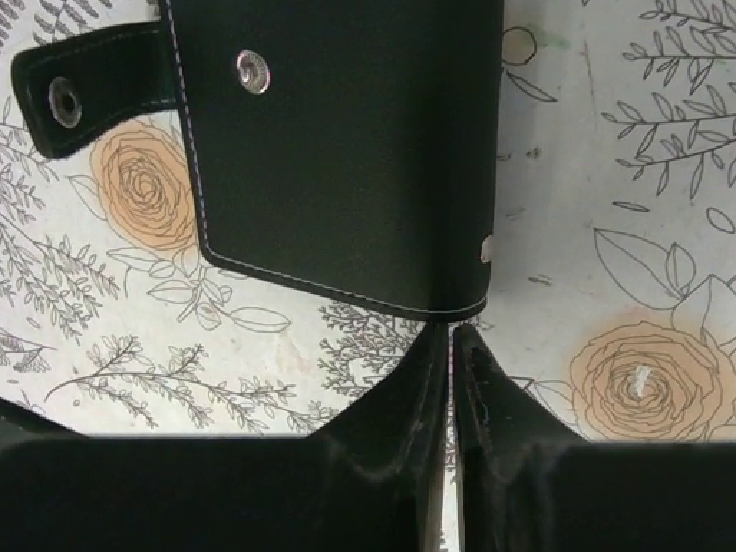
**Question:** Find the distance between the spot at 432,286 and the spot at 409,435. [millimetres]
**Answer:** approx. 58 millimetres

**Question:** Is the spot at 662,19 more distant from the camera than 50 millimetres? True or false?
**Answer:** true

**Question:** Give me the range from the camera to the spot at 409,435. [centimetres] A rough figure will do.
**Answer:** approx. 8 centimetres

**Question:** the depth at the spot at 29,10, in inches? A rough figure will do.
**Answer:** approx. 7 inches

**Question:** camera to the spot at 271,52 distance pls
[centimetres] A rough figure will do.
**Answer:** approx. 13 centimetres

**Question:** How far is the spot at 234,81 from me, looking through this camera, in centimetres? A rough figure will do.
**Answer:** approx. 14 centimetres

